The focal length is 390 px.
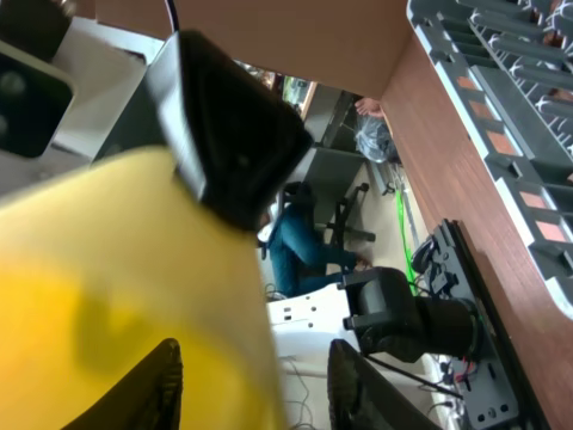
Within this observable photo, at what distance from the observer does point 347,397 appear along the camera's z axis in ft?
0.248

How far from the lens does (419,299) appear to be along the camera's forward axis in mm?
440

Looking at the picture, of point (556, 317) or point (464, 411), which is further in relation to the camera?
point (464, 411)

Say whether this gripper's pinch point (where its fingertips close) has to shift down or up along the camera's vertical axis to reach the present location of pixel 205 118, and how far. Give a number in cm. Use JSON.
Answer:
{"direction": "up", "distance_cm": 6.5}

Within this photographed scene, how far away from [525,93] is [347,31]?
0.390 metres

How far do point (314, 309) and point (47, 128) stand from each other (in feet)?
1.092

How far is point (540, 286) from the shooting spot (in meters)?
0.404

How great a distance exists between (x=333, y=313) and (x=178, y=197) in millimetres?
342

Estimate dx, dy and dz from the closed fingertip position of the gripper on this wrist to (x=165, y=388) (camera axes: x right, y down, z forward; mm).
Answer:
(-16, 0, -19)

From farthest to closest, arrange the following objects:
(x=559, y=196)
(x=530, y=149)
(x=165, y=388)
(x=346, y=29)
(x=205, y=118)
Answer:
1. (x=346, y=29)
2. (x=530, y=149)
3. (x=559, y=196)
4. (x=205, y=118)
5. (x=165, y=388)

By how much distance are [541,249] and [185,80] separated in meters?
0.290

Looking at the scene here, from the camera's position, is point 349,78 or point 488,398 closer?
point 488,398

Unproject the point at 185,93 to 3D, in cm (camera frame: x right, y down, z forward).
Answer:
(-3.1, -3.7, 11.7)

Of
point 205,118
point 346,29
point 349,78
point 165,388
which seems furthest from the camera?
point 349,78

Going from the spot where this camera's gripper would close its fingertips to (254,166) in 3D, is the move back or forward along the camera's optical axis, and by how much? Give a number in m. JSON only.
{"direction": "forward", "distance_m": 0.038}

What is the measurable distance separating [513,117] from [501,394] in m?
0.272

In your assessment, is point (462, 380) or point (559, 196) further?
point (462, 380)

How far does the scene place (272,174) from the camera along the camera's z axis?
0.431 ft

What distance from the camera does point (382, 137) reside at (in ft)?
6.910

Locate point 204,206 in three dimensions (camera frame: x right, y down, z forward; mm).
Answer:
(-21, -2, 99)

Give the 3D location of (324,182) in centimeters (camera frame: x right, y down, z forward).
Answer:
(28.1, -25.4, 302.8)

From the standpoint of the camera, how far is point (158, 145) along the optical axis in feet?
0.486

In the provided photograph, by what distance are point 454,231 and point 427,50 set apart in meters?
0.229

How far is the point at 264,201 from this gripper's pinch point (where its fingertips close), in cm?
4.6

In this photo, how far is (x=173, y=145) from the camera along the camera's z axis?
0.111 metres

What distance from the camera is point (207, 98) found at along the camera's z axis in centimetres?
12.6

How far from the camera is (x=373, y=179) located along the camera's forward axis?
2868 millimetres
